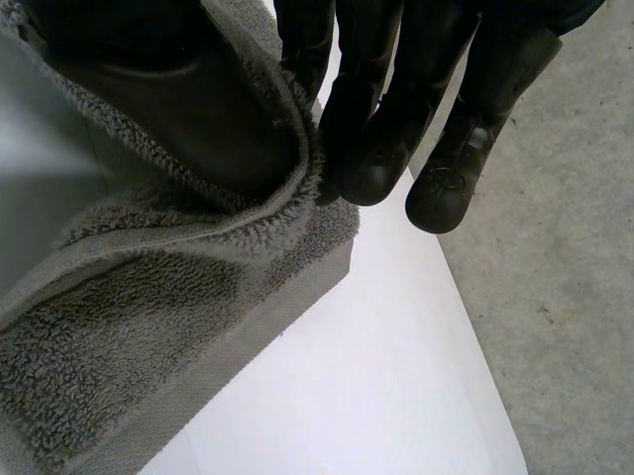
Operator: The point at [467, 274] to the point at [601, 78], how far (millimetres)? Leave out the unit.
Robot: 323
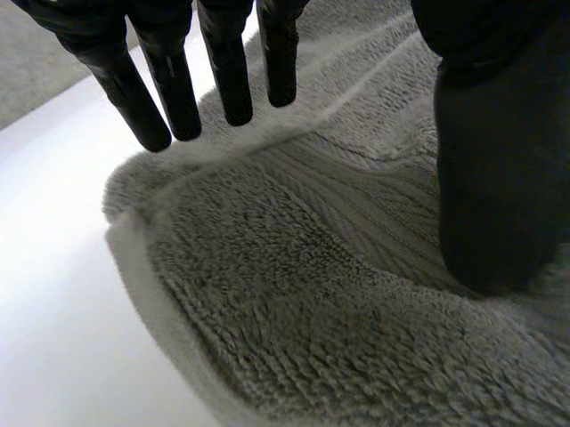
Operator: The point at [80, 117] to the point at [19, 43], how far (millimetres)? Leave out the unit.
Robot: 210
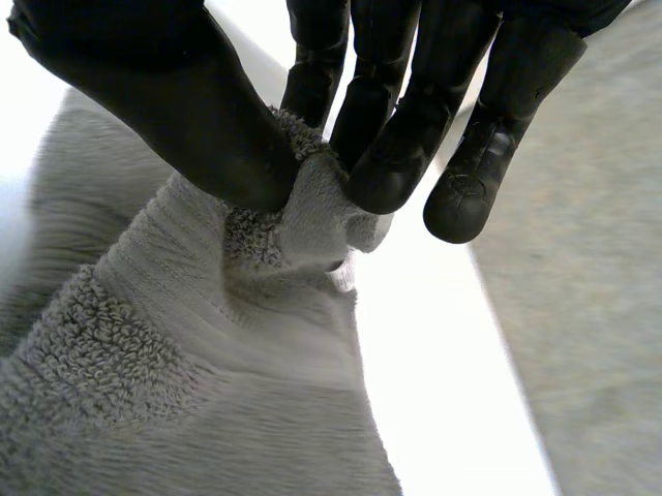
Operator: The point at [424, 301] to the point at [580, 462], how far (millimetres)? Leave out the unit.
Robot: 351
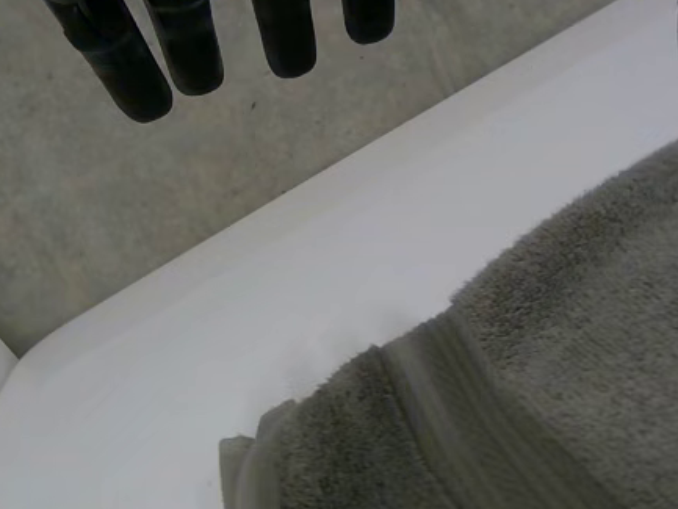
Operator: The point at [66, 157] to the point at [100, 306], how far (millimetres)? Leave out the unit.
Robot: 159
